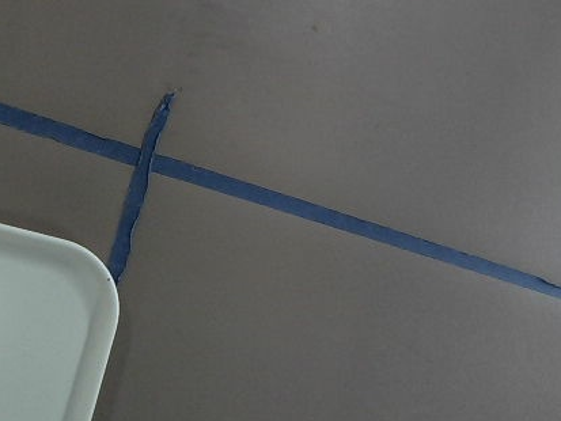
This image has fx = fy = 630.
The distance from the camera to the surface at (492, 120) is 44 centimetres.
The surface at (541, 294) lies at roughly 45 centimetres from the camera.
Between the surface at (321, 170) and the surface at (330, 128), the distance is 3 centimetres.
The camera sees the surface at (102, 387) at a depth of 31 centimetres.
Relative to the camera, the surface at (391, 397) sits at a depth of 38 centimetres.
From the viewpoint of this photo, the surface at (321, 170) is 37 centimetres away.
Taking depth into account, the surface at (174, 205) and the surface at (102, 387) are 10 centimetres apart.
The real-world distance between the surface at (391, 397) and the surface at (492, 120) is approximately 20 centimetres.
